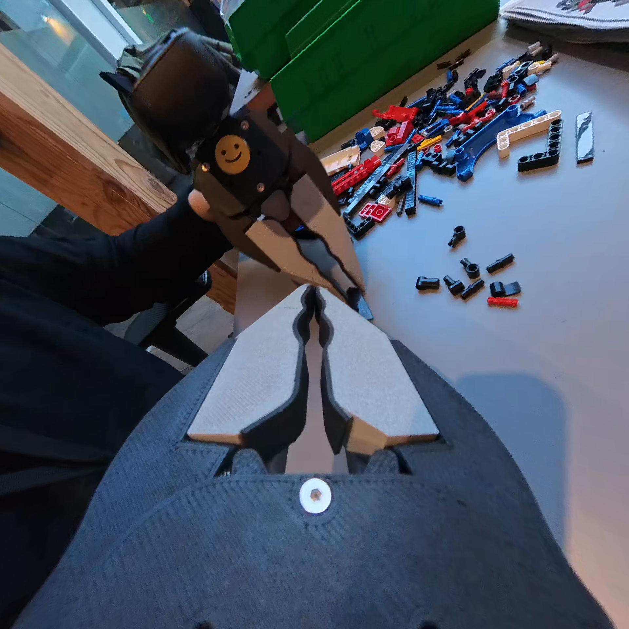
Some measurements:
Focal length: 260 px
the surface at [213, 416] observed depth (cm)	6.8
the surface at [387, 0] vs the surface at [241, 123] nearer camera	surface at [241, 123]
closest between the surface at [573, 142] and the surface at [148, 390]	surface at [573, 142]
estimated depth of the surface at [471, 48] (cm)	31.4
